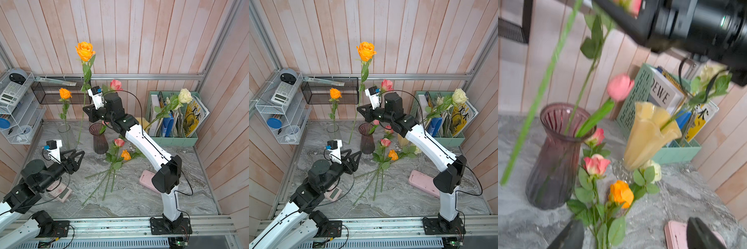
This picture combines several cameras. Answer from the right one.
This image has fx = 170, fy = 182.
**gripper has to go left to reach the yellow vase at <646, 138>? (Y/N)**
N

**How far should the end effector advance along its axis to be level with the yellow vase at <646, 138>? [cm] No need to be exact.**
~32cm

